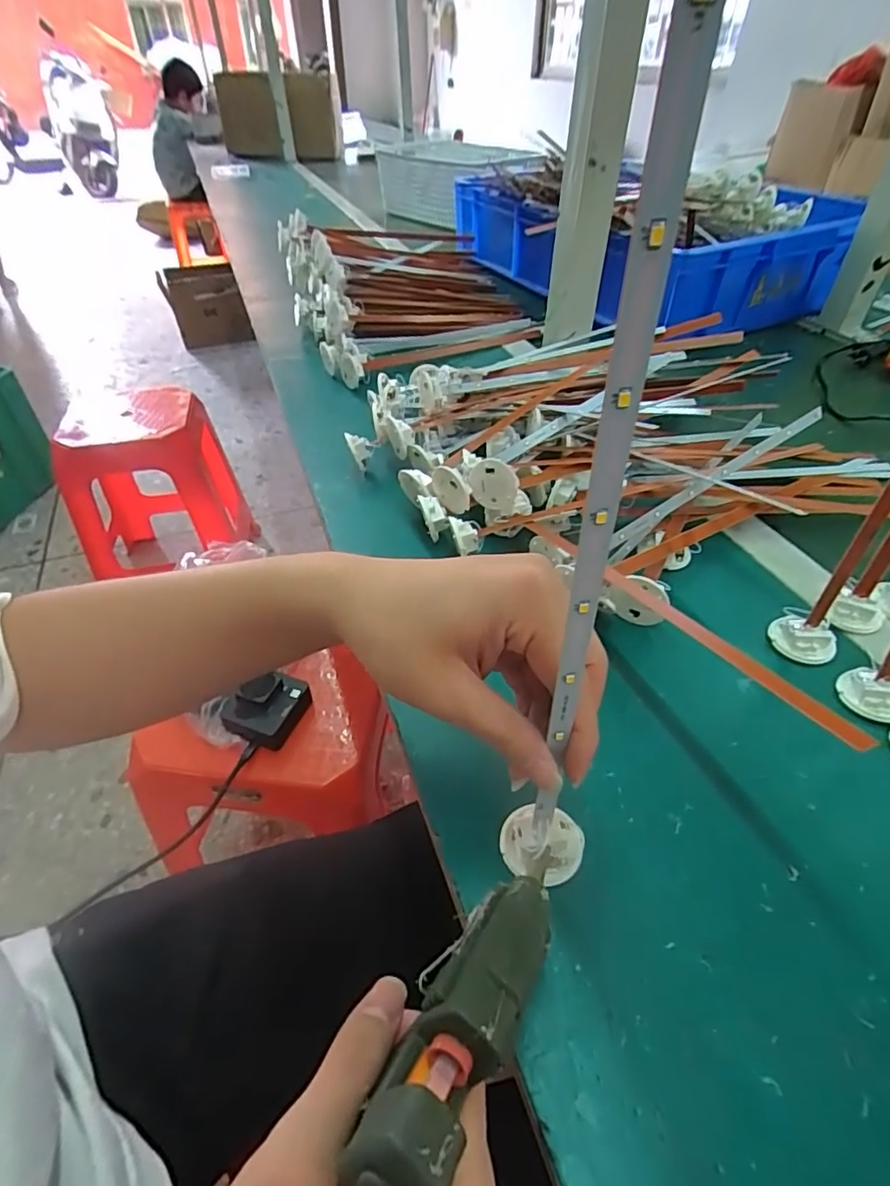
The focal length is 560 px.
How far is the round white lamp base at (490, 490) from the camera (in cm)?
42.8
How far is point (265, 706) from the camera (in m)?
0.615
